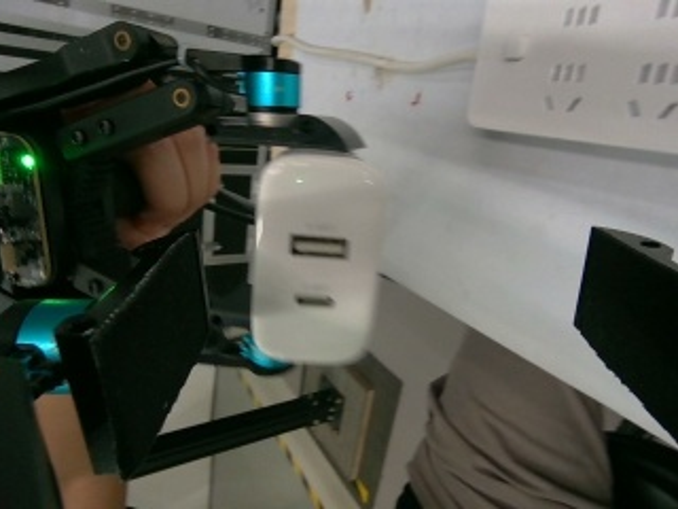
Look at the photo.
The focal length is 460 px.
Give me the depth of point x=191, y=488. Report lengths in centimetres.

334.0 centimetres

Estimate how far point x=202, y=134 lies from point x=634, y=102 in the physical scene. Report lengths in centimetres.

18.5 centimetres

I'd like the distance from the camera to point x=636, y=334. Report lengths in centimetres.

8.7 centimetres

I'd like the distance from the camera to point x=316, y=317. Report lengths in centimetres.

14.1 centimetres

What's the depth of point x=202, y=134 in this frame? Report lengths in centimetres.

19.6 centimetres

